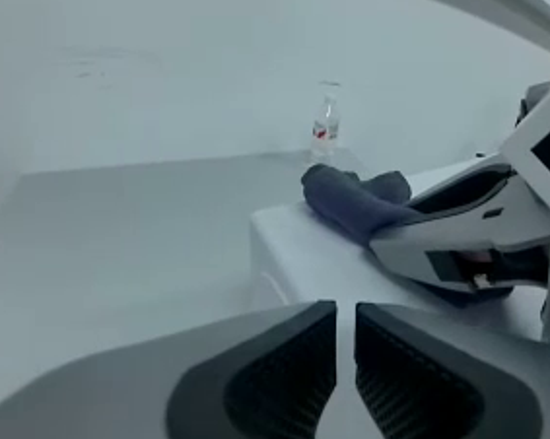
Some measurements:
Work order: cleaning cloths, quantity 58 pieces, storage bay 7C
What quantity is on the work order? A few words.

58 pieces

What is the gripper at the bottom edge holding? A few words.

Nothing, it's empty

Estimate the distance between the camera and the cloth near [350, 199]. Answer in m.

0.185 m

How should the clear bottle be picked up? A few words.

Grip gently, keep it upright

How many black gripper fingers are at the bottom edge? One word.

Two

